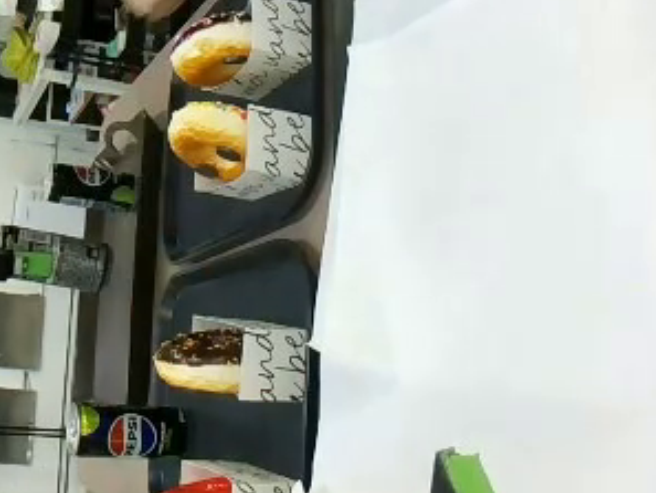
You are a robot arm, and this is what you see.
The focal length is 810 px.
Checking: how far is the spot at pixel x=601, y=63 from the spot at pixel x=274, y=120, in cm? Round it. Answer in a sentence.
The distance is about 30 centimeters.
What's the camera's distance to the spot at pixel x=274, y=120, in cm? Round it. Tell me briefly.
59 centimeters or so.
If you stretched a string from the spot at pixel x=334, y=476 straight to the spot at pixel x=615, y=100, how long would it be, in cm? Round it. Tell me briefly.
~28 centimeters
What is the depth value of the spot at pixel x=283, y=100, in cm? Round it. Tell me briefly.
Looks like 63 centimeters.
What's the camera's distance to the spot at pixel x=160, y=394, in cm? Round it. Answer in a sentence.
It's about 82 centimeters away.
